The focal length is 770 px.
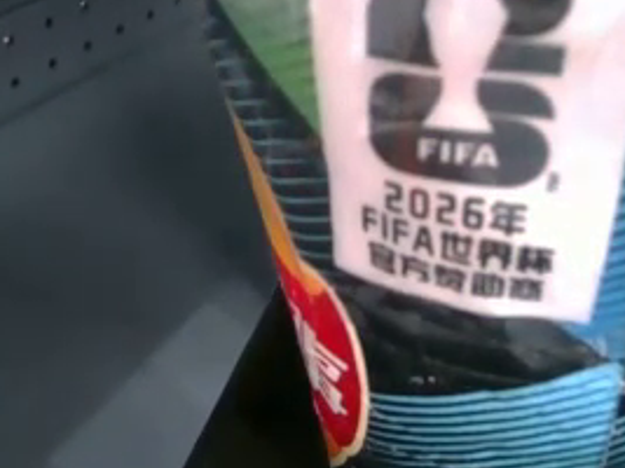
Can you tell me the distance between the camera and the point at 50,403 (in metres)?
0.286

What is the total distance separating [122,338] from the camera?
315mm

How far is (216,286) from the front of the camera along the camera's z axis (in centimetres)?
34.4

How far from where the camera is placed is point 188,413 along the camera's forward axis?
11.57 inches

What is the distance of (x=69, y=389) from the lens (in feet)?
0.958

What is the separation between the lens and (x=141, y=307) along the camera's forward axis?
32.8 centimetres
